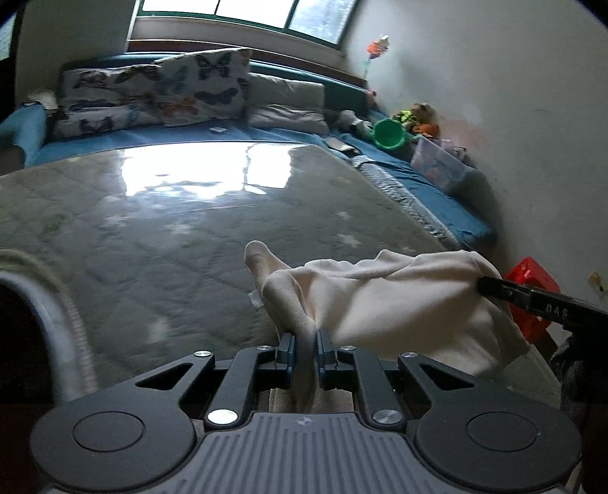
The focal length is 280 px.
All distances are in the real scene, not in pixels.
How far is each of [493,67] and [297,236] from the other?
2219 millimetres

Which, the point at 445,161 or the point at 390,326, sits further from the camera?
the point at 445,161

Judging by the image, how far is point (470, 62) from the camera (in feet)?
4.741

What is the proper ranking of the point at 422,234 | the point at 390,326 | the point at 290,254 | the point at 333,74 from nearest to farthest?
the point at 390,326 → the point at 290,254 → the point at 422,234 → the point at 333,74

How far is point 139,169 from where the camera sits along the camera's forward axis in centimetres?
31.4

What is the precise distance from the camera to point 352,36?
2266mm

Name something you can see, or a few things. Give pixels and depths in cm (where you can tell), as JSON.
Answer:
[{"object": "cream garment", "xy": [388, 300]}, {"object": "glossy grey tabletop", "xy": [152, 236], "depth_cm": 24.3}]

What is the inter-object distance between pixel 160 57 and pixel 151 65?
0.489ft

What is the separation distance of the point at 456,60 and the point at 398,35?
0.691m

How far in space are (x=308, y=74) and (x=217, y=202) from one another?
2.029 m

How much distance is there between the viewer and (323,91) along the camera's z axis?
1808mm

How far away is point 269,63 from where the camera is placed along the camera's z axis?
1.737m

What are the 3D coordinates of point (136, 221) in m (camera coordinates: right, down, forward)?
(-0.175, -0.047, 0.249)

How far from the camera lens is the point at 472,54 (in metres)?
1.403

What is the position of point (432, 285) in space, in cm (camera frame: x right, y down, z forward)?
(11.2, 1.7, 23.5)

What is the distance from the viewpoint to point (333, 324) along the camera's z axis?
0.562 feet

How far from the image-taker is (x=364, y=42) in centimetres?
217.0

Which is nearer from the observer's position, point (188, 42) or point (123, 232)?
point (123, 232)
